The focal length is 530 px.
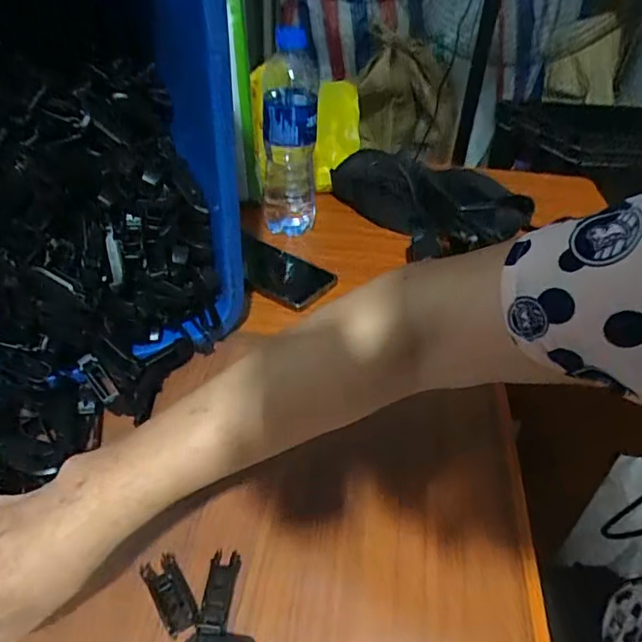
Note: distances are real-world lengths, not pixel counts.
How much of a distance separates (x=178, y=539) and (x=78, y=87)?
382 mm

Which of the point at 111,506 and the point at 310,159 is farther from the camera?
the point at 310,159

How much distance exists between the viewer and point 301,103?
1.987 feet

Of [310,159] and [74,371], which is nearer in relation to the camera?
[74,371]

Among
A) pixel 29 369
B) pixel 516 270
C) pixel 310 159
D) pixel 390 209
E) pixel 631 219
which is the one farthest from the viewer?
pixel 390 209

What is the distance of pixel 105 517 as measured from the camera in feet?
0.86

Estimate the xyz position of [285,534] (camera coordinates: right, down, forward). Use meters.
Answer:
(-0.024, 0.144, 0.359)

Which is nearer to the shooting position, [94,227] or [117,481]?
[117,481]

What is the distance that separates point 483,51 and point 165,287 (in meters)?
1.48

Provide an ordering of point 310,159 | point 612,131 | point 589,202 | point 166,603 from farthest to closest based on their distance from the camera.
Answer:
point 612,131
point 589,202
point 310,159
point 166,603

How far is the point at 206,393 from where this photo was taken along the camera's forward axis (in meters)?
0.29

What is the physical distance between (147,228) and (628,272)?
1.228 feet

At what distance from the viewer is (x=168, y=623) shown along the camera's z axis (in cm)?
31.1

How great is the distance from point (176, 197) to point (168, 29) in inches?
5.05

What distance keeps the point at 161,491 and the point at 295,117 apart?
47.5cm

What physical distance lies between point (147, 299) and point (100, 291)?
42 mm

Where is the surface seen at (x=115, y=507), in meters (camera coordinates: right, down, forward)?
(-0.102, 0.092, 0.263)

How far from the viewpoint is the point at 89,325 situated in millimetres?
429

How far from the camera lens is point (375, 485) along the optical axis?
38.6 cm

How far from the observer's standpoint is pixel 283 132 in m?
0.62

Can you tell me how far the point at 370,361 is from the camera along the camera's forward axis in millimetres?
291

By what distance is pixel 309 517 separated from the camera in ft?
1.20

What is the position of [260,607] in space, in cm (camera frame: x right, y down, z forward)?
(-3.8, 17.9, 33.1)
